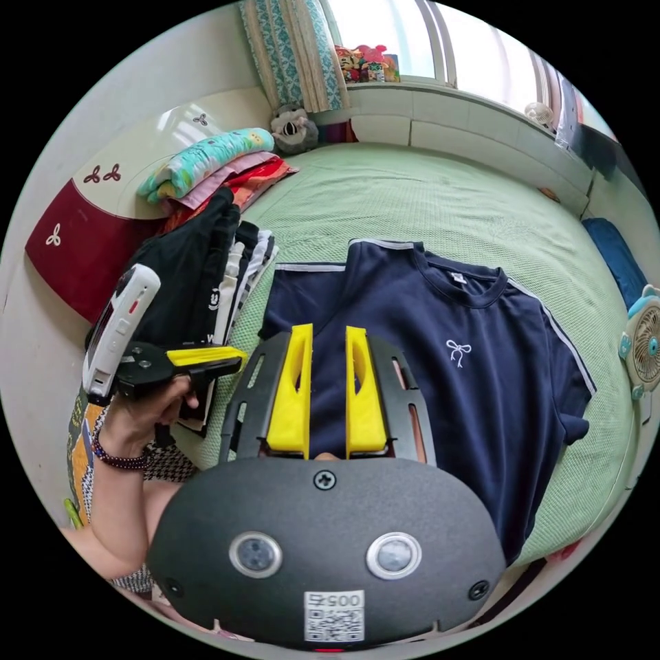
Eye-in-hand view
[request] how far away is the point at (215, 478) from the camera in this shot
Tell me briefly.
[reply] Looking through the camera, the point at (215, 478) is about 4.2 centimetres away.
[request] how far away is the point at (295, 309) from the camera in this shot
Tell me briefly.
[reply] Looking through the camera, the point at (295, 309) is about 33.6 centimetres away.
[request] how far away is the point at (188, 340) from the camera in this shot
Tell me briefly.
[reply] Looking through the camera, the point at (188, 340) is about 24.2 centimetres away.
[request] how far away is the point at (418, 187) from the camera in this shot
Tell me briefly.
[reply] Looking through the camera, the point at (418, 187) is about 52.7 centimetres away.
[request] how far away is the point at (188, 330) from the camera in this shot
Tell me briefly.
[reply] Looking through the camera, the point at (188, 330) is about 24.2 centimetres away.
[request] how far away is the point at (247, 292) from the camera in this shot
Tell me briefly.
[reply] Looking through the camera, the point at (247, 292) is about 35.3 centimetres away.
